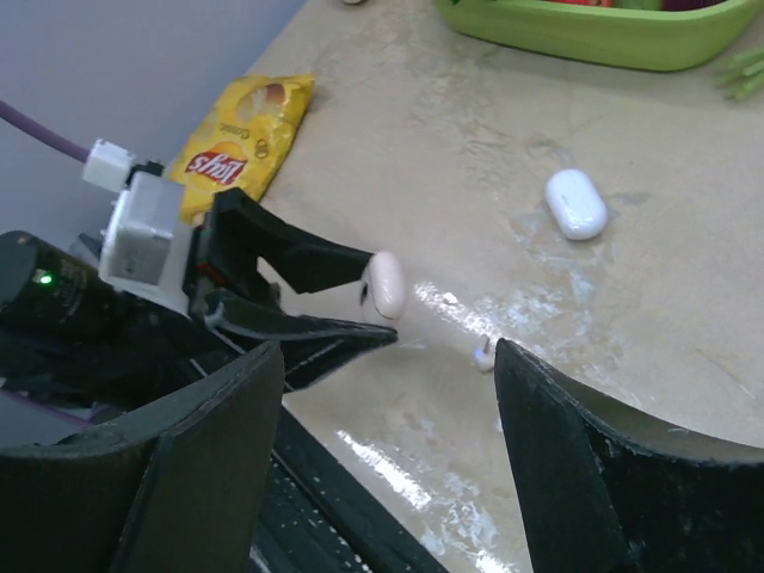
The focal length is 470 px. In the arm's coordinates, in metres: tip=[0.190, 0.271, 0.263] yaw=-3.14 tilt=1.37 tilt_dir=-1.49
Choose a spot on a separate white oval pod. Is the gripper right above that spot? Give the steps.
Separate white oval pod: at (579, 209)
Spot straight below the gripper: (513, 456)
Error right in the image ≈ 0.080 m
Error up in the image ≈ 0.185 m
Image right, in the arm's axes = (cos(yaw), sin(yaw)) = (cos(-3.14), sin(-3.14)) = (-1.000, -0.002)
Image up, in the arm's axes = (-sin(yaw), cos(yaw)) = (0.002, -1.000)
Move = error right × image right + error up × image up = 0.080 × (-1.000, -0.002) + 0.185 × (0.002, -1.000) = (-0.080, -0.185) m
New position = tip + move = (0.190, 0.271) + (-0.080, -0.185) = (0.110, 0.086) m
Distance to move = √((-0.080)² + (-0.185)²) = 0.202 m
Lined up (within 0.02 m)? 0.202 ≥ 0.02, so no
